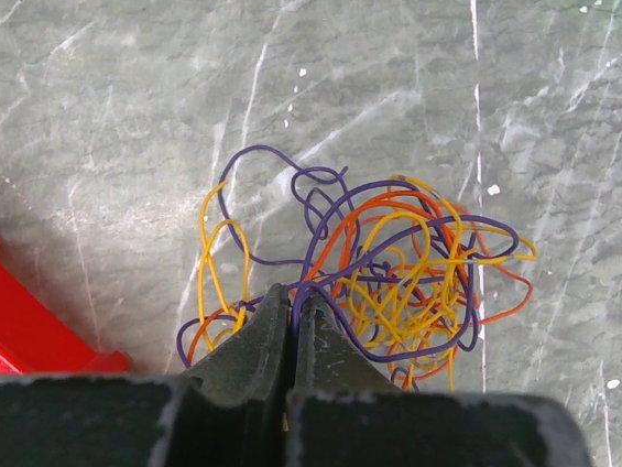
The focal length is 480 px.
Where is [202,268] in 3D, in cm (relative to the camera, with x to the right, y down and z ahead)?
(-5.8, 1.9, 25.6)

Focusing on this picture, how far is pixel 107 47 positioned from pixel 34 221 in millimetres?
98

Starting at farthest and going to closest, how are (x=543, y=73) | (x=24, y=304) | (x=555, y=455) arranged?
1. (x=543, y=73)
2. (x=24, y=304)
3. (x=555, y=455)

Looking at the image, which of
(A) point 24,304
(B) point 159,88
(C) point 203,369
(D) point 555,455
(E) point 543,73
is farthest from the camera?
(E) point 543,73

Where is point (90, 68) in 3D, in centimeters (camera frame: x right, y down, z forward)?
(-11.4, -8.5, 24.9)

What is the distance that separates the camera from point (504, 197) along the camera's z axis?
275mm

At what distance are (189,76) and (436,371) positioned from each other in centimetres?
21.1

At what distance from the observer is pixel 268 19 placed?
259 millimetres

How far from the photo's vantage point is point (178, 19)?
254 millimetres

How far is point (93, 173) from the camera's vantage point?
0.250 m

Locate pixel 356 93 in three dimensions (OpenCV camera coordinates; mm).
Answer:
(25, -78, 265)

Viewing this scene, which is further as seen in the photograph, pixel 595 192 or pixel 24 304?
pixel 595 192

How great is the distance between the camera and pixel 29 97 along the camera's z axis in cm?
24.6

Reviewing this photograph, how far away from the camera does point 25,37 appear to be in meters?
0.245

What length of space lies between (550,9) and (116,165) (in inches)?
10.37

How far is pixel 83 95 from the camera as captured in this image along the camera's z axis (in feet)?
0.816

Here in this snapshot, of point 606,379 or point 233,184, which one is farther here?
point 606,379

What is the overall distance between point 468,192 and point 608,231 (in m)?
0.093

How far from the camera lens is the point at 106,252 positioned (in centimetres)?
25.1

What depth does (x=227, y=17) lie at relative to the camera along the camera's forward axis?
25.6 centimetres

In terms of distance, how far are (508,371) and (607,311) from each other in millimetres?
73

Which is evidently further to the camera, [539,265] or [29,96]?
[539,265]

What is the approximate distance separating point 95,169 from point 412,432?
25.3 cm
